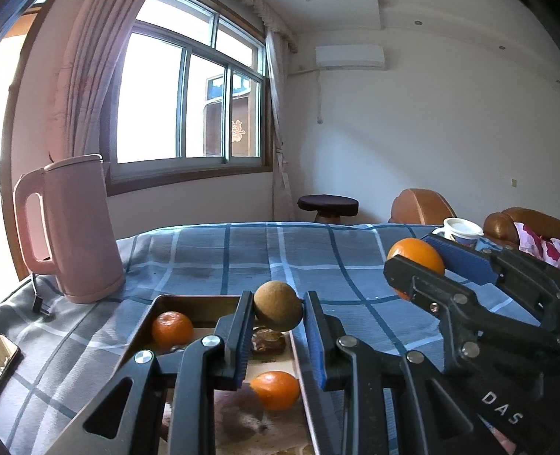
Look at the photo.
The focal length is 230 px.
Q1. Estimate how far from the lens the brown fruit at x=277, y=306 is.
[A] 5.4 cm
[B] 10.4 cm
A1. [B]

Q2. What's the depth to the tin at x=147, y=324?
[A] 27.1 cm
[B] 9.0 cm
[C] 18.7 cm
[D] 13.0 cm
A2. [C]

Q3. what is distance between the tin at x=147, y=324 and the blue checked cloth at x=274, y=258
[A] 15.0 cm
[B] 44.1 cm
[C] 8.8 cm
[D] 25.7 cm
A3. [D]

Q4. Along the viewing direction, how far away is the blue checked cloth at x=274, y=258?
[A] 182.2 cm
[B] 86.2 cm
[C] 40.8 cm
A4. [C]

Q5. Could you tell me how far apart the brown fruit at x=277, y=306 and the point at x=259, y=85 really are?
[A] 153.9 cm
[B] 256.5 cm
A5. [B]

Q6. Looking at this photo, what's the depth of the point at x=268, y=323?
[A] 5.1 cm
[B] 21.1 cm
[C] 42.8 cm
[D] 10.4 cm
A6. [D]

